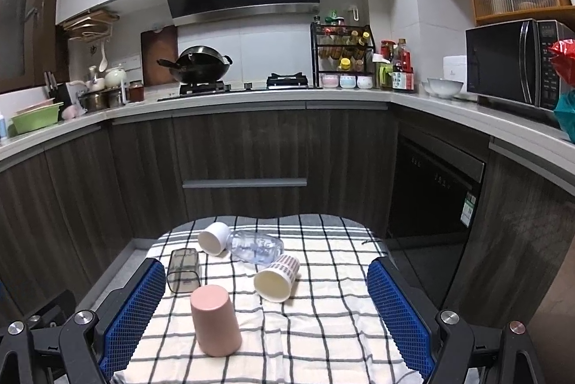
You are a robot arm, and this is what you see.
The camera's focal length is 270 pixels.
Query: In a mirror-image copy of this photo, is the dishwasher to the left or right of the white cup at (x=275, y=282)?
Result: Left
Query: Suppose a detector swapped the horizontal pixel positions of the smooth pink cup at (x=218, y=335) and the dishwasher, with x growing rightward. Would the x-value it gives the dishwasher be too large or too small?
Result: Too small
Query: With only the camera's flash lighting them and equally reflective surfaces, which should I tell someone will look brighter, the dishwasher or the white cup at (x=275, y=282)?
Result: The white cup
